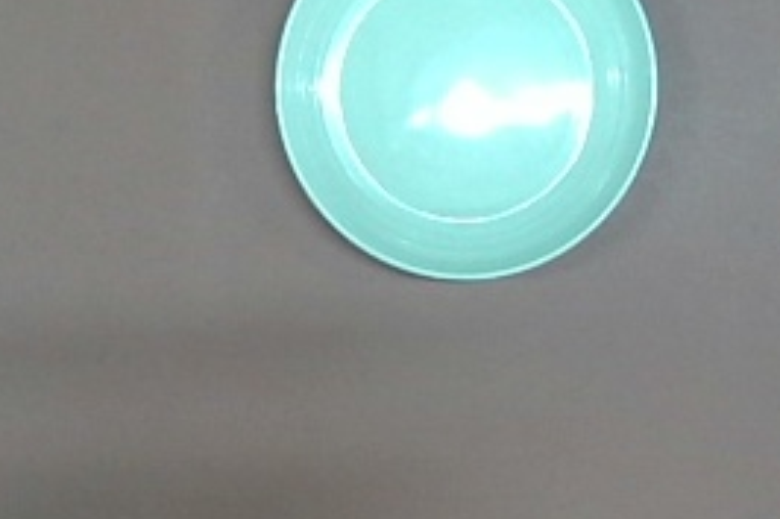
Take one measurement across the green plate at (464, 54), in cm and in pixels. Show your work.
Physical size ~ 19.7 cm
Edges: (277, 85), (655, 85)
Size in pixels = 655 - 277 = 378 px
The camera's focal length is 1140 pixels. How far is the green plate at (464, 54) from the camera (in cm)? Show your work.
Distance from the camera = focal length * physical size / size in pixels = 1140 * 19.7 / 378 = 59.4 cm
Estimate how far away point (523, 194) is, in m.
0.612
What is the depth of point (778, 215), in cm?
61.7
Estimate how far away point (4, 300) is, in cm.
63.2
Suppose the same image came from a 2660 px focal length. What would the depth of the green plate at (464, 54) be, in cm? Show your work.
Distance from the camera = focal length * physical size / size in pixels = 2660 * 19.7 / 378 = 138.6 cm
